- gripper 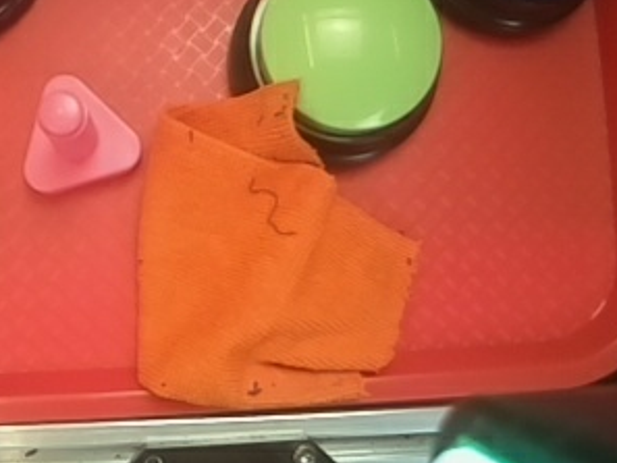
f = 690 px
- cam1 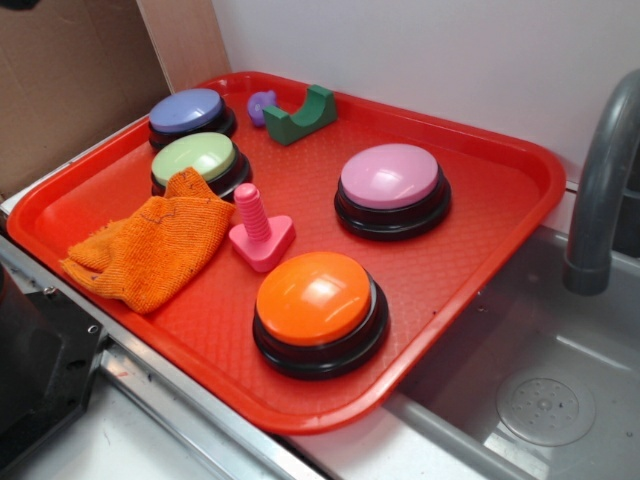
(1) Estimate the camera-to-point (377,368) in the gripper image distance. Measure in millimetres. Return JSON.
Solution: {"value_mm": 282}
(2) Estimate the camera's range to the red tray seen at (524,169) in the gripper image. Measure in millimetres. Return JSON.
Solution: {"value_mm": 321}
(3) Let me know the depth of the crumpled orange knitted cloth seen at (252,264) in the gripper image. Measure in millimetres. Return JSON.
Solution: {"value_mm": 266}
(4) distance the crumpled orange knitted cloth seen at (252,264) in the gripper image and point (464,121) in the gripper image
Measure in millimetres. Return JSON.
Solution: {"value_mm": 119}
